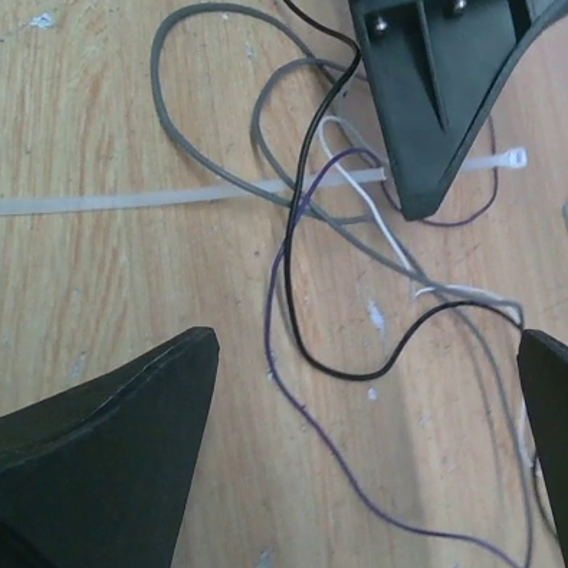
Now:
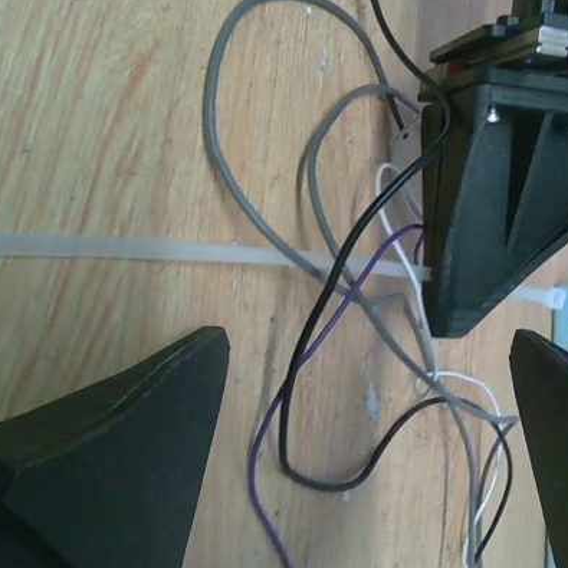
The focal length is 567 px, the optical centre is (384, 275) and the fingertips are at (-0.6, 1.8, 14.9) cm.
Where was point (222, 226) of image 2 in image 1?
[192, 185]
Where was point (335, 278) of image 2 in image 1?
[297, 201]
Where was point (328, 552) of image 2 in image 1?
[365, 442]
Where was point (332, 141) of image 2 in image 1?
[275, 111]
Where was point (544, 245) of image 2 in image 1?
[474, 113]
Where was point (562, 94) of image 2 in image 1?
out of view
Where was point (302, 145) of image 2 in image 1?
[248, 118]
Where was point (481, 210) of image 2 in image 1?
[406, 109]
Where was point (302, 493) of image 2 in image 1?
[325, 391]
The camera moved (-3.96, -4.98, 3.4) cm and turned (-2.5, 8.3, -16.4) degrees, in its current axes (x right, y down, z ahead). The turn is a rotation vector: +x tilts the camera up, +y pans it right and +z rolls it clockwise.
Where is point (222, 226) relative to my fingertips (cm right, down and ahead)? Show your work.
Match in image 1: (192, 185)
Lens distortion: small
With the camera's turn undone = (192, 185) rotated by (2.5, -8.3, 16.4) degrees = (134, 87)
Parallax in y = 87 - 226 = -139 px
Pixels from centre = 87 - 275 = -188 px
Depth = (focal length * move down - pixels from centre * move ahead) / parallax = (567 * (-4.98) - (-188) * 3.4) / (-139) = (-2823.66 - (-639.2)) / (-139) = -2184.46 / (-139) = 15.7 cm
Right of the camera = (x - centre x) * depth / focal length = (222 - 384) * 15.7 / 567 = -4.5 cm
Down from the camera = (y - centre y) * depth / focal length = (226 - 275) * 15.7 / 567 = -1.4 cm
Offset = (right, down, depth) - fingertips = (-4.5, -1.4, 15.7) - (-0.6, 1.8, 14.9) = (-3.9, -3.2, 0.8) cm
Would closing now pinch that exact spot? no
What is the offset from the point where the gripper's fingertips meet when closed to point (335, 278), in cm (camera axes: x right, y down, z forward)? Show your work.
Match in image 1: (297, 201)
Lens distortion: small
With the camera's turn undone = (297, 201) rotated by (2.5, -8.3, 16.4) degrees = (240, 139)
Parallax in y = 139 - 278 = -139 px
Pixels from centre = 139 - 275 = -136 px
Depth = (focal length * move down - pixels from centre * move ahead) / parallax = (567 * (-4.98) - (-136) * 3.4) / (-139) = (-2823.66 - (-462.4)) / (-139) = -2361.26 / (-139) = 17.0 cm
Right of the camera = (x - centre x) * depth / focal length = (335 - 384) * 17.0 / 567 = -1.5 cm
Down from the camera = (y - centre y) * depth / focal length = (278 - 275) * 17.0 / 567 = 0.1 cm
Offset = (right, down, depth) - fingertips = (-1.5, 0.1, 17.0) - (-0.6, 1.8, 14.9) = (-0.9, -1.7, 2.1) cm
Would closing now pinch that exact spot? no
